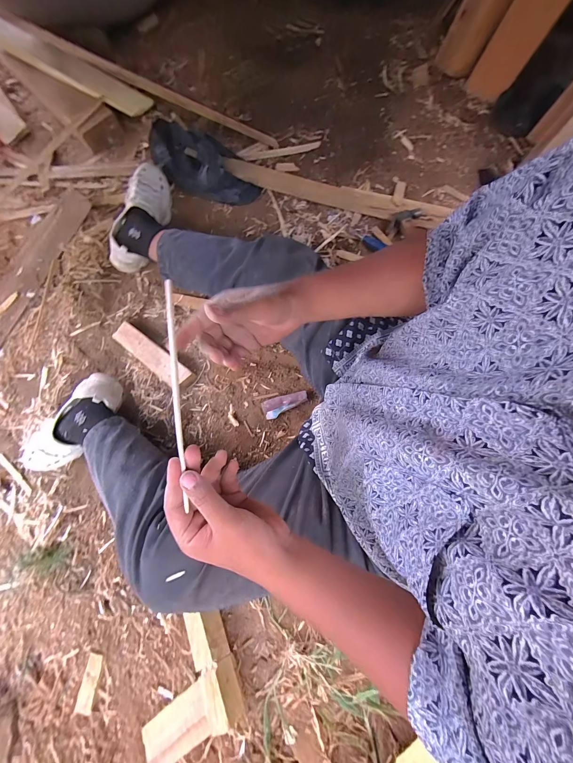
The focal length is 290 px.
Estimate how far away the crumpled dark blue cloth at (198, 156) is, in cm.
78.5
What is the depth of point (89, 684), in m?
0.58
